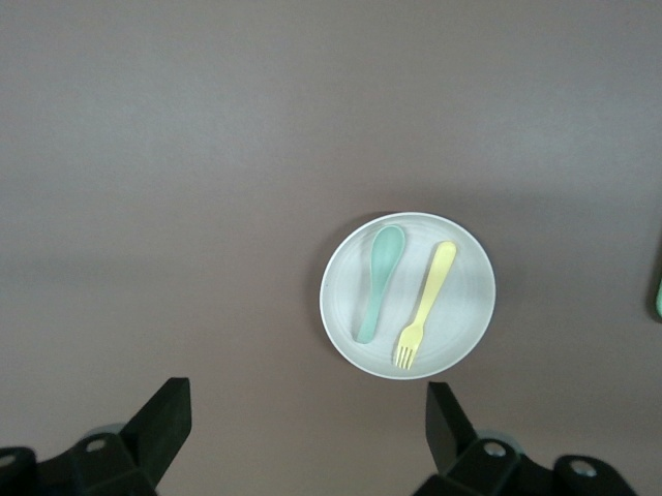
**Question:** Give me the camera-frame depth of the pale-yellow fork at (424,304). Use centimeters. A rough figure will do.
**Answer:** 47 cm

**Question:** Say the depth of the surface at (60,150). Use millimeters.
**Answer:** 430 mm

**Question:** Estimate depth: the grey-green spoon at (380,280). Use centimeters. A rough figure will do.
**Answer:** 46 cm

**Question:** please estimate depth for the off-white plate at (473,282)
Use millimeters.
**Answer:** 466 mm

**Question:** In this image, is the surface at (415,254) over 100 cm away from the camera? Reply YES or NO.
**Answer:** NO

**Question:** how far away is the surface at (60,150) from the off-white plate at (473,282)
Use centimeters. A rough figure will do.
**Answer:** 48 cm

